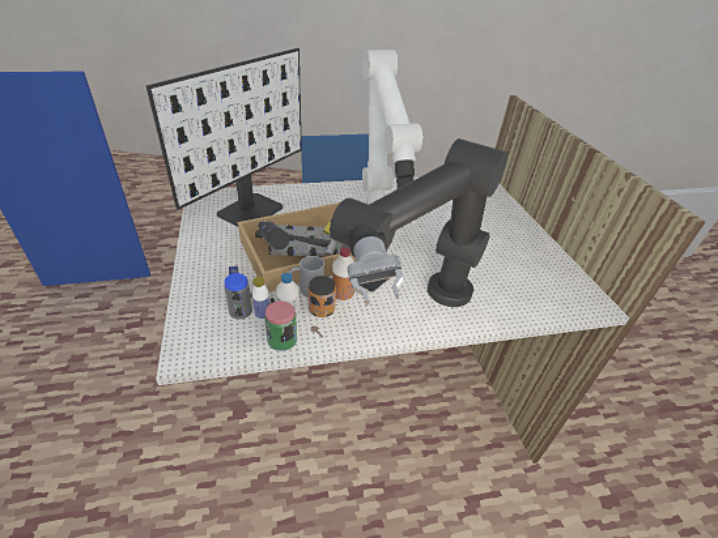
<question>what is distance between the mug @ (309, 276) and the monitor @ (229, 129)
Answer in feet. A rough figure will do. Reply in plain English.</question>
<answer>They're about 2 ft apart.</answer>
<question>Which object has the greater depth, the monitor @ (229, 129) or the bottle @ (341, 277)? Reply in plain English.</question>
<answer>the monitor</answer>
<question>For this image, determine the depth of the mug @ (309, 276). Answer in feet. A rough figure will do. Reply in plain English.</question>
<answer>4 ft.</answer>
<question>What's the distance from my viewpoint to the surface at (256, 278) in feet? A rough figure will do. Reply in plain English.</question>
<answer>I'd say 4 ft.</answer>
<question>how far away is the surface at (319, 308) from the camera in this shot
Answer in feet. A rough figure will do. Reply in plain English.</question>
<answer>Looks like 4 ft.</answer>
